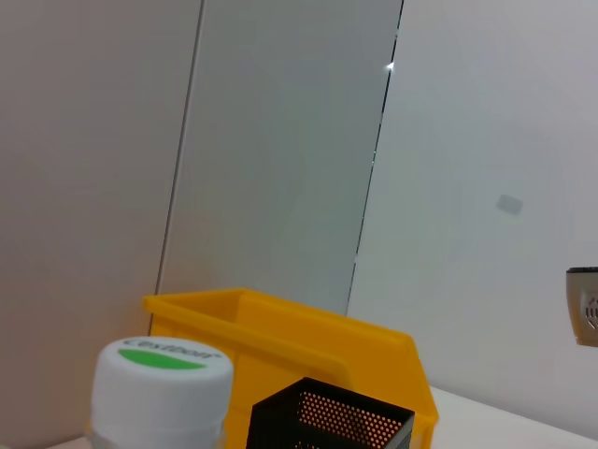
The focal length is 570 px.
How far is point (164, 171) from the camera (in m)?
0.496
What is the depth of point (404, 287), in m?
0.824
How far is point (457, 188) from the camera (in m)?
0.796
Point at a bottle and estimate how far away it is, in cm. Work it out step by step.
Location: (161, 397)
Endpoints: (92, 392), (230, 392)
Size in the image = 230 - 92 = 138 px
True size ≈ 3.1 cm
Distance = focal length * true size / size in the image = 570 * 3.1 / 138 = 12.8 cm
